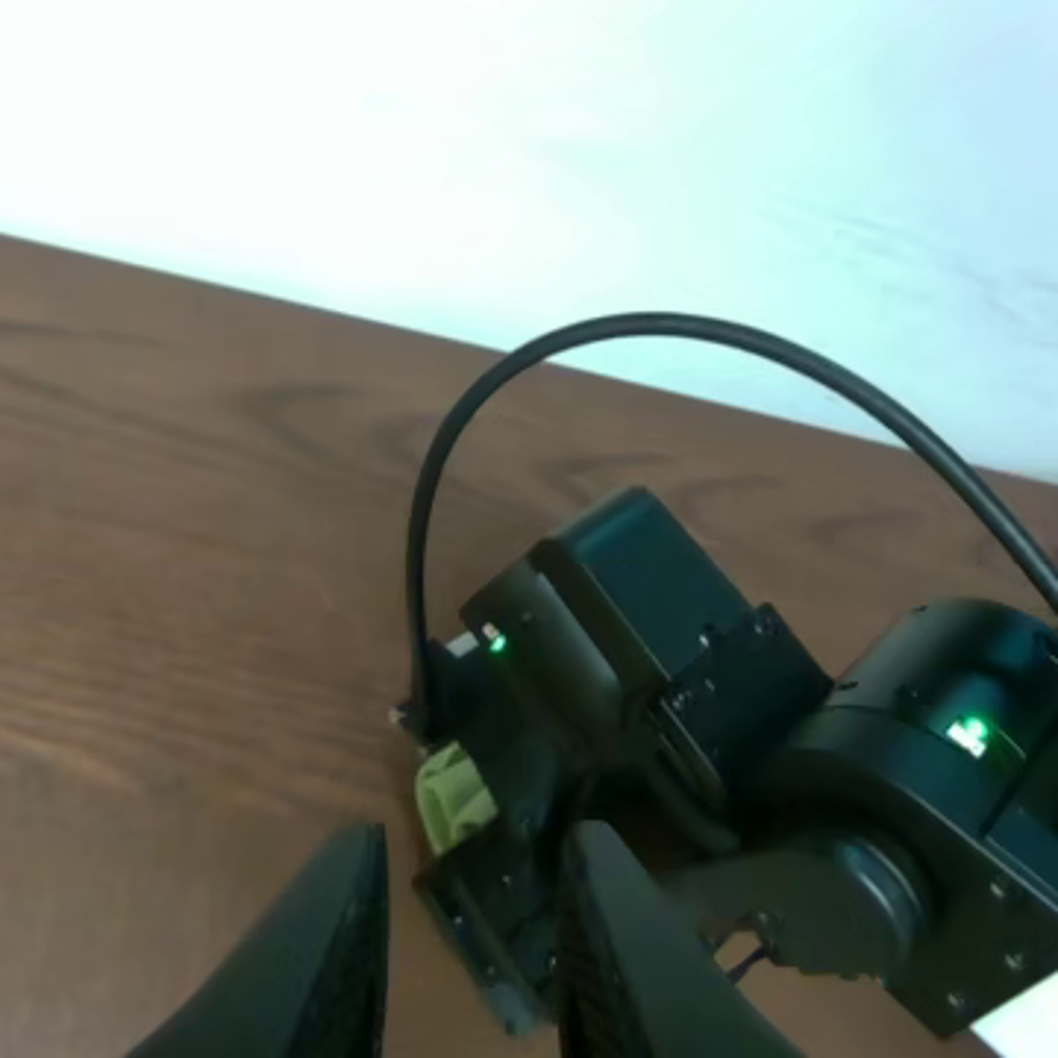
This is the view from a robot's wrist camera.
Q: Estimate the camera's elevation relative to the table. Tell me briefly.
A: The camera is at 46.8 cm.
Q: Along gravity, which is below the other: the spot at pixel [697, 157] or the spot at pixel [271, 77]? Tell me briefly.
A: It's the spot at pixel [271, 77].
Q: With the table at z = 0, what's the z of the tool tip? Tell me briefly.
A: The drop is 37.3 cm.
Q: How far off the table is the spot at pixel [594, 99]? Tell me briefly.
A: It's 18.1 cm up.
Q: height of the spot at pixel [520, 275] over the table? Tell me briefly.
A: It's 5.3 cm up.
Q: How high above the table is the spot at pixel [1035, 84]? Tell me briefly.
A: Its height is 26.4 cm.
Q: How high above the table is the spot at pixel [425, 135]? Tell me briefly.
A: It's 13.0 cm up.
